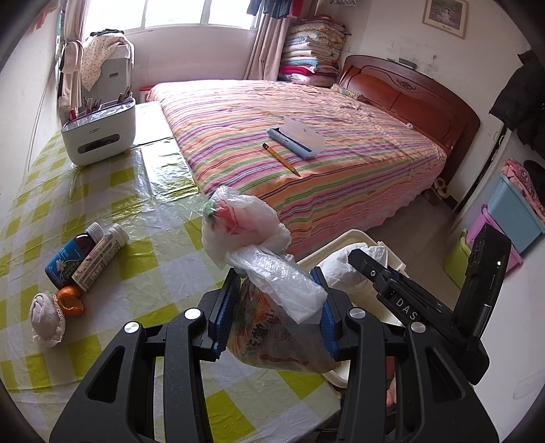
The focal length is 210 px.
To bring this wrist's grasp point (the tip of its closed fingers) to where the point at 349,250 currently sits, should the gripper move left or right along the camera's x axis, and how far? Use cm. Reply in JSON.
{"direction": "right", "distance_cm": 8.6}

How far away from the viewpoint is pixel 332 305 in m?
0.084

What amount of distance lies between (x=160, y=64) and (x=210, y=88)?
165.3cm

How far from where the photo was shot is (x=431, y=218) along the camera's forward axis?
136.9 centimetres

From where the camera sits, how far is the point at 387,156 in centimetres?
70.1

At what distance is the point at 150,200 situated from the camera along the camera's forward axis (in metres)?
0.317

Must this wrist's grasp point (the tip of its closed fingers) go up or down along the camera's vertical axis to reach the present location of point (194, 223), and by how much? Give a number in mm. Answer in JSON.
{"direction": "up", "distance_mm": 35}

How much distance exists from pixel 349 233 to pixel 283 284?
0.916ft

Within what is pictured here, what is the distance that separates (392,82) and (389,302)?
7.973 feet

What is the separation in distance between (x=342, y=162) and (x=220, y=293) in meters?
0.525

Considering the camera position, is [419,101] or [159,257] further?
[419,101]

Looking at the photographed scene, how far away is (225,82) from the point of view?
116.1 cm

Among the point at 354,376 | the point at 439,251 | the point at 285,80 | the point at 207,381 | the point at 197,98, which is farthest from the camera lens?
the point at 285,80

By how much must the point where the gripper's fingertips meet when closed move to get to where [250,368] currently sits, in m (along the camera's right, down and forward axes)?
(-0.023, 0.113, 0.047)

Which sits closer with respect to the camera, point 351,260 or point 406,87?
point 351,260

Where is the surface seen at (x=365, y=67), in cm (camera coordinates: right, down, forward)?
(106.1, -180.1, 175.3)

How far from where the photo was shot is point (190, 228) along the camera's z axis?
291mm

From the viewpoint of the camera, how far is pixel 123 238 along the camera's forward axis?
0.763 ft

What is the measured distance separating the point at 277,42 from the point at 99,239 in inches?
116.83

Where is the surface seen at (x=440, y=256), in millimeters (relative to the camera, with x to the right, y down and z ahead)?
(1122, 222, 1071)

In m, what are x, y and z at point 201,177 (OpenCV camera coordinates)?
(-0.153, -0.097, 0.419)

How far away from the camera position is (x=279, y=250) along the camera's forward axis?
0.107 metres

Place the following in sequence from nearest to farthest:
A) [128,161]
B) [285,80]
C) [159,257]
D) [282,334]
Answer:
1. [282,334]
2. [159,257]
3. [128,161]
4. [285,80]

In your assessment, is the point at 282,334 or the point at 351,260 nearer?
the point at 282,334

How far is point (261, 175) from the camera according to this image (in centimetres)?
41.0

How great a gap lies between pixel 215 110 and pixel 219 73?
87.85 inches

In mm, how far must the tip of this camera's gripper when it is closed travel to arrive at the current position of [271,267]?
43
